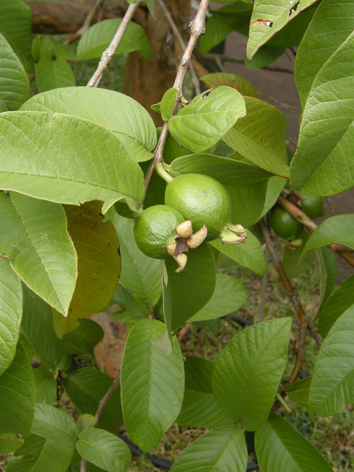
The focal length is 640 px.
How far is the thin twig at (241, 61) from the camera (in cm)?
120.0
